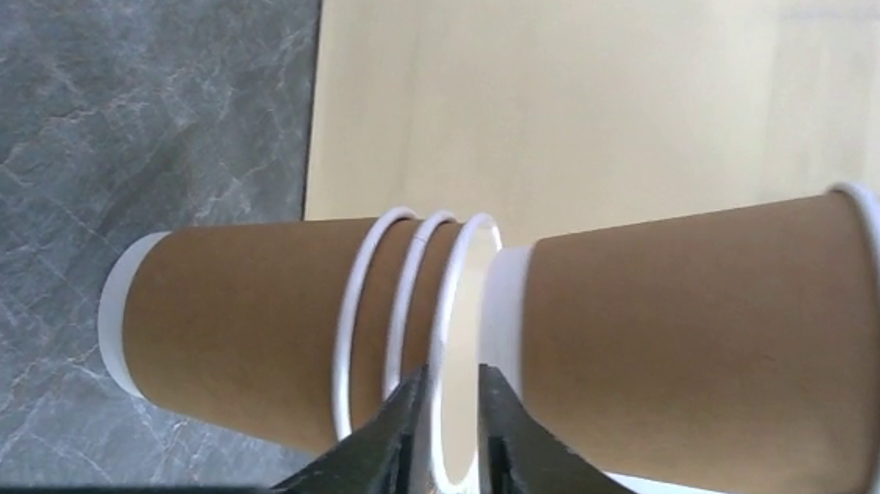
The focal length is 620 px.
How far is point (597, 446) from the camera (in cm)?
15.6
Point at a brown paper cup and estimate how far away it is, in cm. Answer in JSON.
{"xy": [708, 352], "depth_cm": 13.8}
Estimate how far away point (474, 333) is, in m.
0.173
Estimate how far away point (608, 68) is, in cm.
28.0
